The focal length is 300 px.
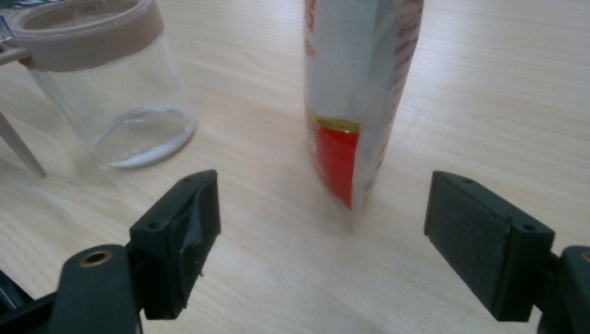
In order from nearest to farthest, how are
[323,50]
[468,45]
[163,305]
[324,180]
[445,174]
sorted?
[163,305] < [445,174] < [323,50] < [324,180] < [468,45]

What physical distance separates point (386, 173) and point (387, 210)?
0.030 meters

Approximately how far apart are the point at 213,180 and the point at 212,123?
0.163 m

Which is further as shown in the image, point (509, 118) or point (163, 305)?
point (509, 118)

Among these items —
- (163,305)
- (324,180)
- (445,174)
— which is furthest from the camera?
(324,180)

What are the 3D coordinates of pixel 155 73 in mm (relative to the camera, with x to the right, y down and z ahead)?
(-93, -63, 202)

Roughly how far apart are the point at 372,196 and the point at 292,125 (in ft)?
0.286

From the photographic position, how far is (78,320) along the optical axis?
0.156ft

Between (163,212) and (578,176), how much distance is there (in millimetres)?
242

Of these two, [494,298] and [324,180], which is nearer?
[494,298]

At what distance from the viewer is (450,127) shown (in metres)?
0.228

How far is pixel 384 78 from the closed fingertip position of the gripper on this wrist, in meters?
0.048

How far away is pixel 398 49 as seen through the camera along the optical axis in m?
0.110

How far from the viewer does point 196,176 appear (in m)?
0.092

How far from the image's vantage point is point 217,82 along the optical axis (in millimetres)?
286

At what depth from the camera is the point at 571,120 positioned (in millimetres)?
227

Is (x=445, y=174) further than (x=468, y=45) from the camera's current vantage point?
No

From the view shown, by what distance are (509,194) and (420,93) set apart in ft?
0.369

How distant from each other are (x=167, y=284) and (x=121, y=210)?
0.480 feet

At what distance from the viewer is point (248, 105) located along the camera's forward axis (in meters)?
0.260

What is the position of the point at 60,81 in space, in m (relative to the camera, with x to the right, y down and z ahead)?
(-0.136, -0.050, 0.174)

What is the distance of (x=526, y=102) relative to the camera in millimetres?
245

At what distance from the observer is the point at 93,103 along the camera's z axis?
0.190 m

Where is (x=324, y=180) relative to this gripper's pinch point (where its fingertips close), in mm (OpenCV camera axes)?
(9, 1, 65)

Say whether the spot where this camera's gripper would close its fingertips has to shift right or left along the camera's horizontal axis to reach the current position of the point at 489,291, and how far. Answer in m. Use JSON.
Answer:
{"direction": "right", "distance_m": 0.039}

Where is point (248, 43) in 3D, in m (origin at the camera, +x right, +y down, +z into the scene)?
(-0.052, -0.139, 0.340)

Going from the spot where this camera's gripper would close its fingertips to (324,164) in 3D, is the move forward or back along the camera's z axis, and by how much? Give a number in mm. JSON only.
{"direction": "forward", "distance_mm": 52}
